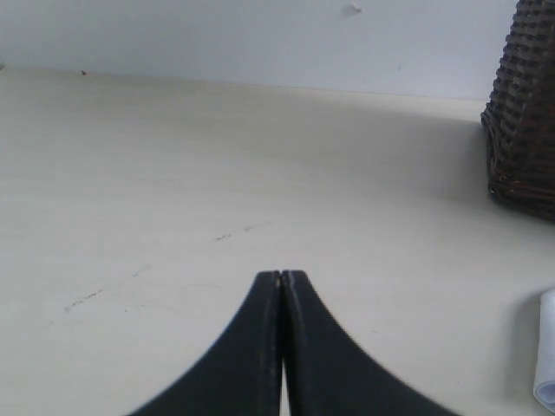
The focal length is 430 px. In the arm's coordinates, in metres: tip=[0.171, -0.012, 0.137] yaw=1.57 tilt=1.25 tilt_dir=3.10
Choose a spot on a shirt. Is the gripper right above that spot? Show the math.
Shirt: pixel (545, 347)
Spot straight below the gripper: below the image
Gap right in the image ≈ 0.206 m
Gap up in the image ≈ 0.089 m
Image right, in the arm's axes = (cos(yaw), sin(yaw)) = (cos(1.57), sin(1.57)) = (0.001, 1.000)
Image up, in the arm's axes = (-sin(yaw), cos(yaw)) = (-1.000, 0.001)
Move = gap right · image right + gap up · image up = 0.206 · (0.001, 1.000) + 0.089 · (-1.000, 0.001) = (-0.089, 0.206) m
Target = tip + move = (0.171, -0.012) + (-0.089, 0.206) = (0.082, 0.194) m
Distance to move = √((-0.089)² + 0.206²) = 0.224 m
Lined up (within 0.02 m)? 0.224 ≥ 0.02, so no
